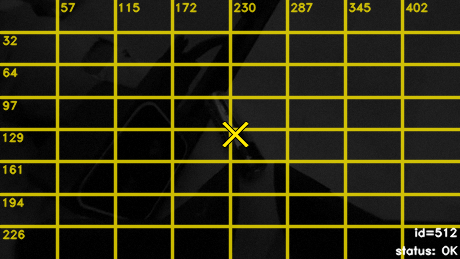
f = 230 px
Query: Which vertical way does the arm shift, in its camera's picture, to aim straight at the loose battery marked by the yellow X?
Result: Up
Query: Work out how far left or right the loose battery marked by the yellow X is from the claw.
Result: Left: 0.3 inches
